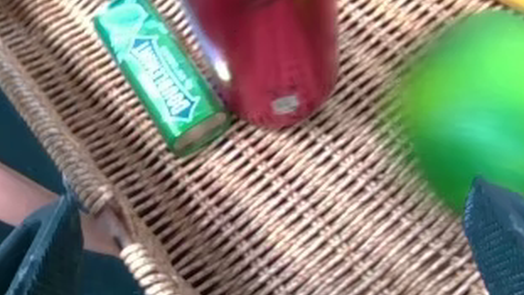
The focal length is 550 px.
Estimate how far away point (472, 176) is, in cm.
18.9
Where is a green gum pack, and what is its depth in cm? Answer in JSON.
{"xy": [155, 73], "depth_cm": 22.9}
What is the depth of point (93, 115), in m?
0.25
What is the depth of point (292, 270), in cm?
22.1
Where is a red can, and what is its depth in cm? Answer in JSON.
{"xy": [256, 16], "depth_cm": 16.6}
